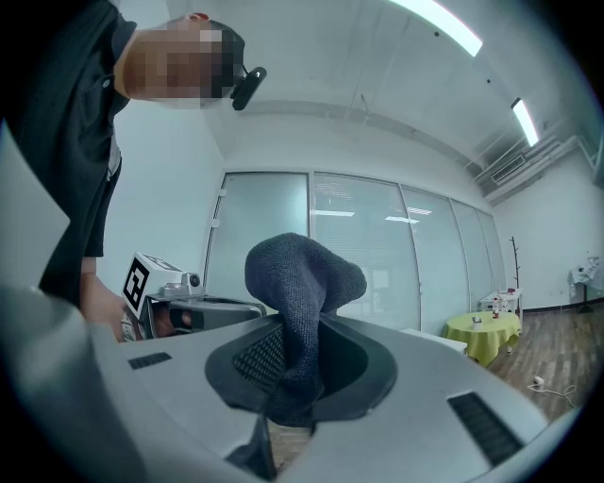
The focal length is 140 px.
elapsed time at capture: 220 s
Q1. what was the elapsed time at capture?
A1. The elapsed time at capture was 220 s.

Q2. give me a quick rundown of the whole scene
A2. A gripper is holding a dark, bunched-up fabric item in a bright room with frosted glass panels along the back. A person in dark clothing with a blurred face and a head-mounted device stands on the left. On the right there's a round table with a yellow-green cover on a wood-look floor.

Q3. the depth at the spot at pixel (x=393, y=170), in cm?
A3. 157.9

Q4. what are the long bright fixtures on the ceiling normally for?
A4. They're normally used to light the room.

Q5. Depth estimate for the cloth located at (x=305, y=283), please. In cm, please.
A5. 9.6

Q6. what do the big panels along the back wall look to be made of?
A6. They look like frosted glass.

